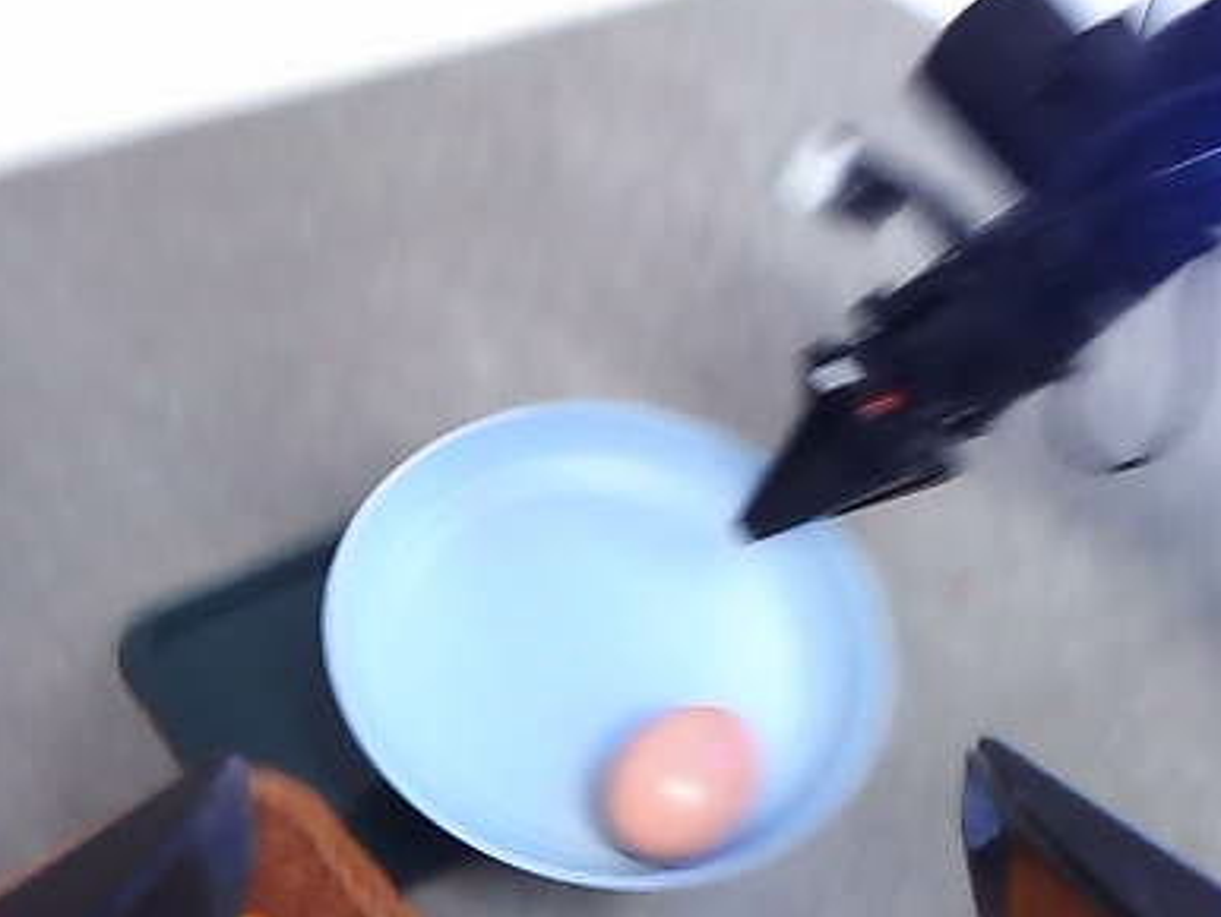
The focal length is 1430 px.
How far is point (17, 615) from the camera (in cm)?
60.6
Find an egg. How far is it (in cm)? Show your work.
Location: (684, 773)
Edges: (605, 784), (757, 784)
Apparent size = 757 - 605 = 152 px
Physical size: about 5.7 cm
Depth = focal length * physical size / apparent size = 1430 * 5.7 / 152 = 53.6 cm
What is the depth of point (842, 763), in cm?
54.6
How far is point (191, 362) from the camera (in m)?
0.743
